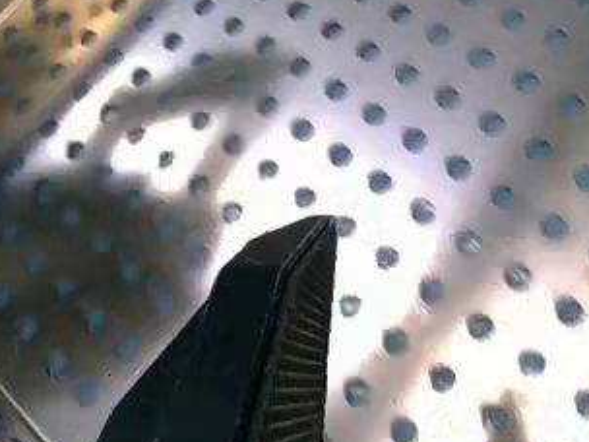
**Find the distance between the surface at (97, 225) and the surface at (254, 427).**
18.3 centimetres

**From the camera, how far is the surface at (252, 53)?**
23.8 centimetres

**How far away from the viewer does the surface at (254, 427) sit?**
6.7 centimetres

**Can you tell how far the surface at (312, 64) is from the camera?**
22.9 centimetres

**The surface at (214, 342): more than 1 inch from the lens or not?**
yes

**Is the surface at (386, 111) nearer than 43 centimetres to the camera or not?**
yes

